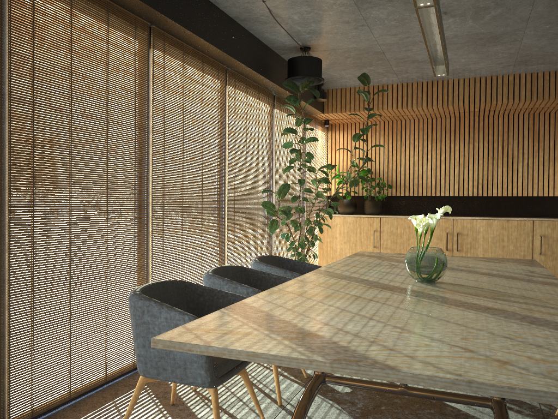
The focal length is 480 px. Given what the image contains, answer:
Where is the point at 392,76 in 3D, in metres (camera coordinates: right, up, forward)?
(1.80, 2.10, 7.65)

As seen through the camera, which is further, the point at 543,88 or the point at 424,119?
the point at 424,119

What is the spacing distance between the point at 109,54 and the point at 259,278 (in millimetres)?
2213

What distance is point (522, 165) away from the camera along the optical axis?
859 centimetres

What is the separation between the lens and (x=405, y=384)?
2297mm

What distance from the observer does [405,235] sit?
857 centimetres

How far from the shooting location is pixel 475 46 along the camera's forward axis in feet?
20.2

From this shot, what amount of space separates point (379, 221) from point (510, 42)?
3.73 m

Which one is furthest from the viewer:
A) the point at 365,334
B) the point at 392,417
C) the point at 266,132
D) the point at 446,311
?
the point at 266,132

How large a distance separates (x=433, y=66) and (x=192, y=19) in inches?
96.4

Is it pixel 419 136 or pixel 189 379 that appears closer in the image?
pixel 189 379

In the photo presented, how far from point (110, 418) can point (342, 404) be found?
164 cm

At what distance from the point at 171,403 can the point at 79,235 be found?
1407 millimetres

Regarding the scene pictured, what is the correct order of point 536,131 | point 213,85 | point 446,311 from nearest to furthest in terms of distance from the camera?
point 446,311 < point 213,85 < point 536,131

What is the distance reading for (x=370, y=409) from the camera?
347cm

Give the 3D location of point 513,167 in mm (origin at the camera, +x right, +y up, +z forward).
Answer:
(4109, 730, 8465)

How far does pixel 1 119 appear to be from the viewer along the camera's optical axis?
9.77 feet

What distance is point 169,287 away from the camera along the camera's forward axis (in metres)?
3.32

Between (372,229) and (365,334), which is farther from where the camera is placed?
(372,229)

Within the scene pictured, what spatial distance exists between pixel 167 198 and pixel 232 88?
1901 millimetres

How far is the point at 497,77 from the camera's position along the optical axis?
7564mm

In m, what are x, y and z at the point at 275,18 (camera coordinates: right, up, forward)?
(-0.04, 2.08, 5.27)

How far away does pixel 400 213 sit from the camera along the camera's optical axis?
9381 millimetres
